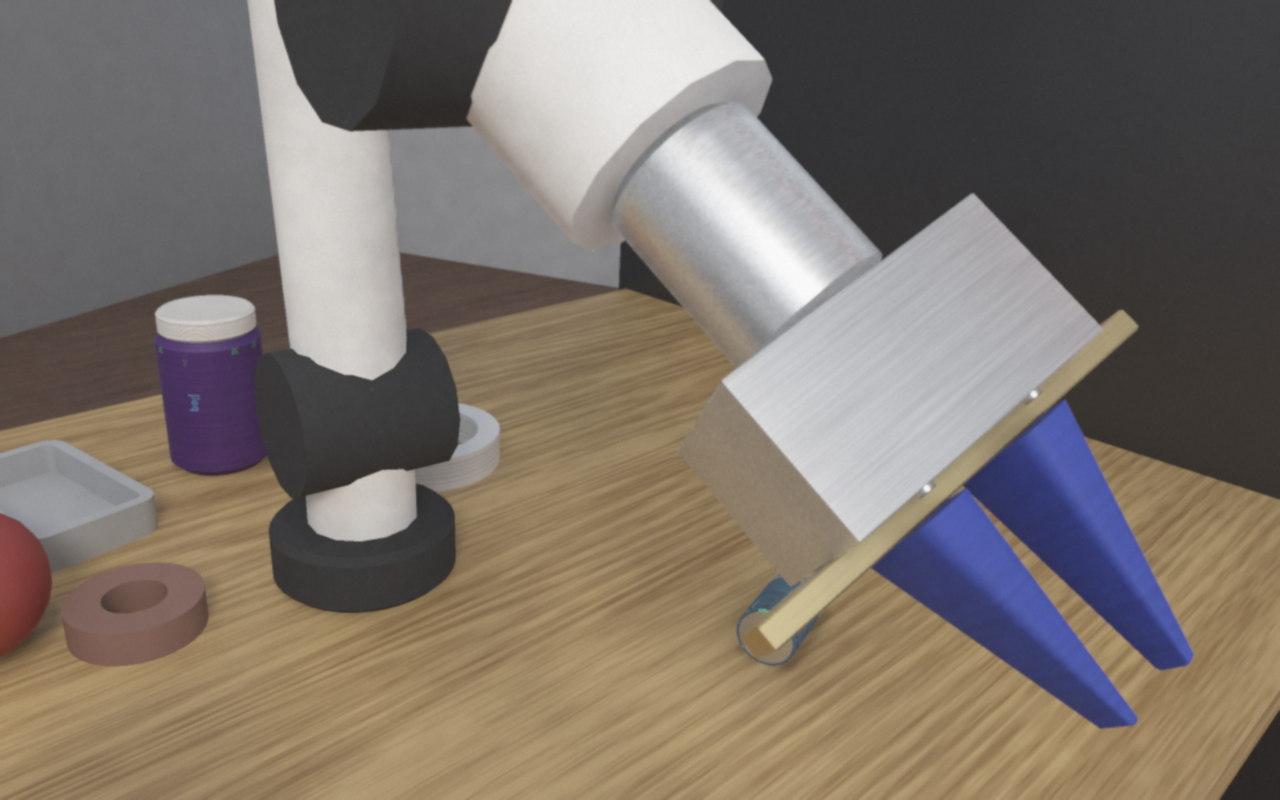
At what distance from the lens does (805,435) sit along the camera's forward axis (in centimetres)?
20.0

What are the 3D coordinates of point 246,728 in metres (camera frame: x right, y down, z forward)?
(-0.182, 0.152, 0.478)

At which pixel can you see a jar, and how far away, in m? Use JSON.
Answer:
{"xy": [210, 383], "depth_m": 0.680}

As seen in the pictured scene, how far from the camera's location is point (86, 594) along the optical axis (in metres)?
0.539

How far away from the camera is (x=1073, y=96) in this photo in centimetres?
79.0

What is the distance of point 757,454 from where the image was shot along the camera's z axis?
0.208 meters

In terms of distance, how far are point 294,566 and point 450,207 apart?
4021 millimetres

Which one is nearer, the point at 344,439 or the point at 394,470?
the point at 344,439

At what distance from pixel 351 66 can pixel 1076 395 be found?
74.7 cm

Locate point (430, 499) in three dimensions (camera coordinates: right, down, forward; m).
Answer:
(-0.126, 0.060, 0.620)

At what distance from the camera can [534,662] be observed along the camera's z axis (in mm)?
534

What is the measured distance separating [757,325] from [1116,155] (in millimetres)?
672

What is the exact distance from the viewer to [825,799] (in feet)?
1.486

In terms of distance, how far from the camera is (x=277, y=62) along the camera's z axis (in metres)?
0.496

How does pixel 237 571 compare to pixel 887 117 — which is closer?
pixel 237 571

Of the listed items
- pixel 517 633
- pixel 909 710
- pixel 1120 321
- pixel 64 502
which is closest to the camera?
pixel 1120 321

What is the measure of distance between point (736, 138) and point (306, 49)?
110 millimetres

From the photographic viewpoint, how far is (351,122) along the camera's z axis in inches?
9.38
